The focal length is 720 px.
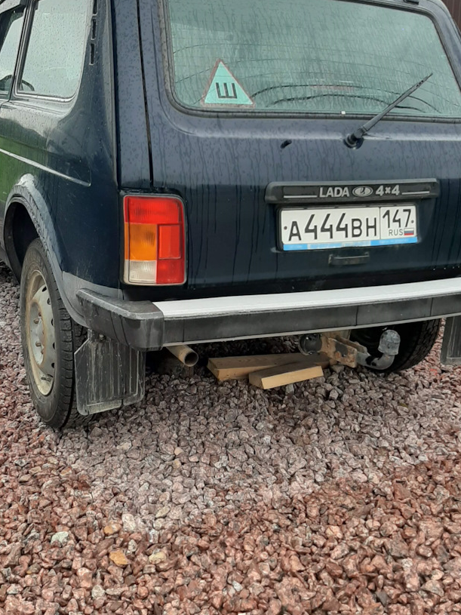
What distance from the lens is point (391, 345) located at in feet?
9.79

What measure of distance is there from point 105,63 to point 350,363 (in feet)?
5.49

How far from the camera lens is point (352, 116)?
2646mm

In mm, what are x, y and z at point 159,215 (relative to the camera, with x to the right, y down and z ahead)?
(-226, -295, 2272)

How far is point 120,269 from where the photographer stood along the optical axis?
232cm

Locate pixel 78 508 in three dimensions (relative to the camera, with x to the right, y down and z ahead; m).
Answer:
(-0.54, 0.71, 2.65)

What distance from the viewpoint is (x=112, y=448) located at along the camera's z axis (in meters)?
3.03

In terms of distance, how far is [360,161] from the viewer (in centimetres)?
256

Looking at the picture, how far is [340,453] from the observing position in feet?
10.1

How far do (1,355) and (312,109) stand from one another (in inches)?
91.4

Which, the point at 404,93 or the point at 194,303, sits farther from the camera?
the point at 404,93

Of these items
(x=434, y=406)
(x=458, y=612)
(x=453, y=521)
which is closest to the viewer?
(x=458, y=612)

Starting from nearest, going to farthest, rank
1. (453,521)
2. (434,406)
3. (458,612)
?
(458,612)
(453,521)
(434,406)

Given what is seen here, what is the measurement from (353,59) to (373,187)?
0.56 meters

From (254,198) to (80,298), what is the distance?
692 mm

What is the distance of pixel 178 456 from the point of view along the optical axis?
9.81ft

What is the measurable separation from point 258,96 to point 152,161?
0.52m

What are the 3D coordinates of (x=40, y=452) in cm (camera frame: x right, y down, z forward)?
(-78, 59, 302)

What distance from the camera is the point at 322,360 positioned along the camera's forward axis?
11.1ft

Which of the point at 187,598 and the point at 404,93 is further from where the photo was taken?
the point at 404,93

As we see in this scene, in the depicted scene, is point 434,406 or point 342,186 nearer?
point 342,186

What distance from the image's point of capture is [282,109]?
2.54 meters

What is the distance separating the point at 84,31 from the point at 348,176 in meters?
1.15
